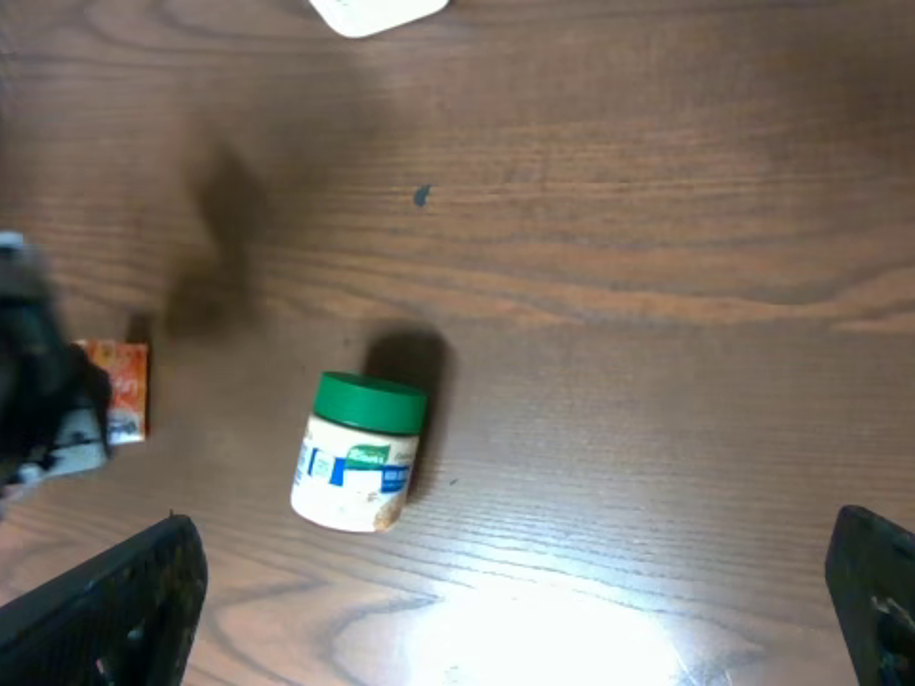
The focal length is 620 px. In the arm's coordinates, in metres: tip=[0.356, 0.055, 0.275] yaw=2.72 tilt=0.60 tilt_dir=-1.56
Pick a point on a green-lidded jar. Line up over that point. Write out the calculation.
Green-lidded jar: pixel (368, 410)
Going straight down, the gripper lands at: (639, 450)
Offset right in the picture ≈ -0.145 m
Offset up in the picture ≈ 0.022 m
Picture right, in the arm's axes = (cos(yaw), sin(yaw)) = (cos(2.72), sin(2.72)) = (-0.912, 0.409)
Picture up, in the arm's axes = (-sin(yaw), cos(yaw)) = (-0.409, -0.912)
Move = offset right × picture right + offset up × picture up = -0.145 × (-0.912, 0.409) + 0.022 × (-0.409, -0.912) = (0.123, -0.079) m
Target = tip + move = (0.356, 0.055) + (0.123, -0.079) = (0.479, -0.024) m
Length of the move = √(0.123² + (-0.079)²) = 0.146 m
Lined up to begin with (within 0.02 m)? 0.146 ≥ 0.02, so no
